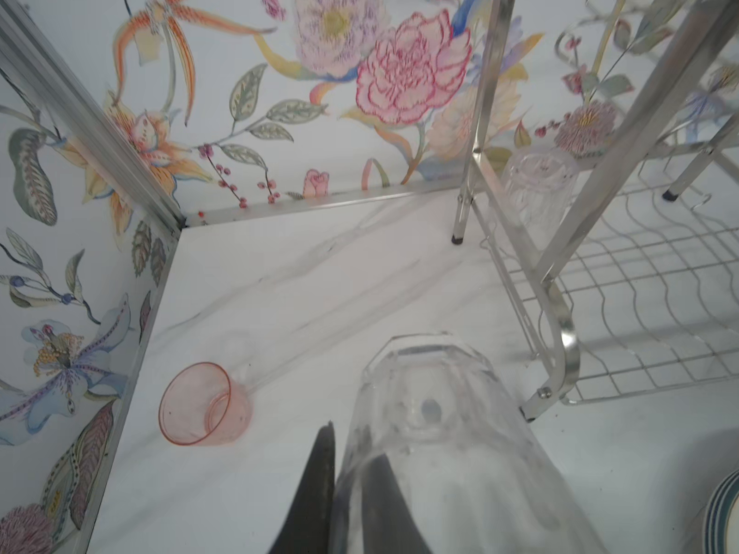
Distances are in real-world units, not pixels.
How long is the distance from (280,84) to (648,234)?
21.31 inches

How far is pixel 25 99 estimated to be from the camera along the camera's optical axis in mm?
332

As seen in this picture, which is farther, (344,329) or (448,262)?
(448,262)

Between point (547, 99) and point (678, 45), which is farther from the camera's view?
point (547, 99)

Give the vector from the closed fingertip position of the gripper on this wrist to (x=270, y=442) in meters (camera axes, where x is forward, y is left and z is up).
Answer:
(0.255, 0.105, -0.126)

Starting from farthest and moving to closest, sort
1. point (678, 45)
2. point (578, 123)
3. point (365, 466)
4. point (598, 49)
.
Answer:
point (578, 123), point (598, 49), point (678, 45), point (365, 466)

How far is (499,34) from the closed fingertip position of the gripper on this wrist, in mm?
305

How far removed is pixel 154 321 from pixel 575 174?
0.561 metres

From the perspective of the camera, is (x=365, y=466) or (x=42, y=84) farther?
(x=42, y=84)

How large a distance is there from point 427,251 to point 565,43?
31.6cm

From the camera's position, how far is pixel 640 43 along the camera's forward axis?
44.5 centimetres

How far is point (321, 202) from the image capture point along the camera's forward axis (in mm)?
552

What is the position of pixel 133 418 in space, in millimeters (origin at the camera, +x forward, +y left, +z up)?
(371, 295, -164)

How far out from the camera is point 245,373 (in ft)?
1.286

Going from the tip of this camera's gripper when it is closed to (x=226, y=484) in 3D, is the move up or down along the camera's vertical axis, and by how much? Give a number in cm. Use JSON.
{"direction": "down", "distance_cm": 16.1}

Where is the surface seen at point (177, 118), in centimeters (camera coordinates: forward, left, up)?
(42.8, 28.0, 21.6)

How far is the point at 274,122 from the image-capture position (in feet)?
1.492

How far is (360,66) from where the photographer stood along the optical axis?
41.4 cm

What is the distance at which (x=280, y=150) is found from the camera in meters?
0.492

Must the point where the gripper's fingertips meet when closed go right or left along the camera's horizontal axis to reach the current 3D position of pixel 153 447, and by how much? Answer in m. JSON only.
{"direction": "left", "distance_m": 0.248}

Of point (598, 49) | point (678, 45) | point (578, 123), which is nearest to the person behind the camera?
point (678, 45)

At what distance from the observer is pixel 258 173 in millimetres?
519

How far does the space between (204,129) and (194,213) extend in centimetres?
17.2

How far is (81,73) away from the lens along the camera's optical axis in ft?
1.199

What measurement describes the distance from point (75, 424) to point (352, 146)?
518 millimetres

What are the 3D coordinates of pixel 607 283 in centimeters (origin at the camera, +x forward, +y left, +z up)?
(42.0, -30.1, -0.7)
